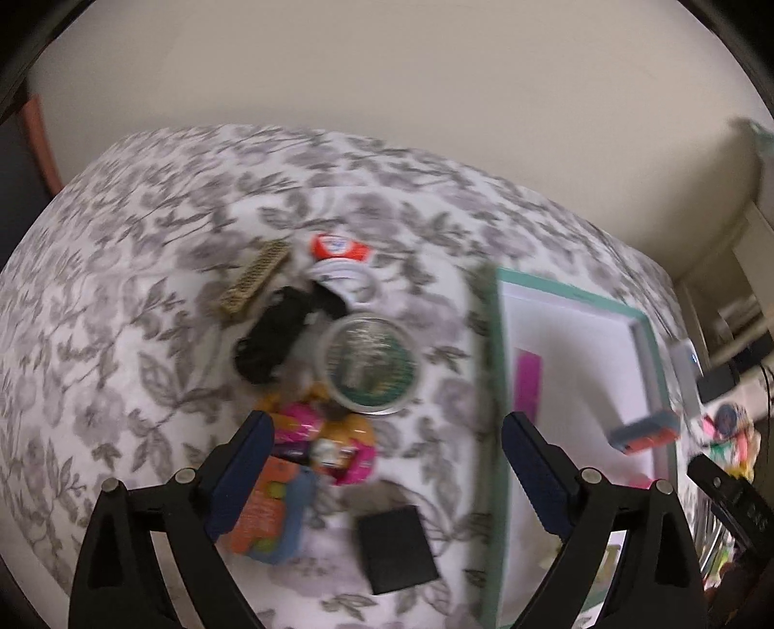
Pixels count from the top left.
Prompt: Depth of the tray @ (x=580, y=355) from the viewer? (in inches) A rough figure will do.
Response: 10

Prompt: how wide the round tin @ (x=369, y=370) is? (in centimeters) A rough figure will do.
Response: 7

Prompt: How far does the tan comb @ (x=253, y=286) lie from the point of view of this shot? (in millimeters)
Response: 215

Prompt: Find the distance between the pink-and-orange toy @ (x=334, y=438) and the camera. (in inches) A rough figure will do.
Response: 6

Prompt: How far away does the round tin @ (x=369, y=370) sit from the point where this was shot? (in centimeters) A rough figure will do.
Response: 18

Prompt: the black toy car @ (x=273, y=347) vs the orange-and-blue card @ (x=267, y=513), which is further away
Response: black toy car

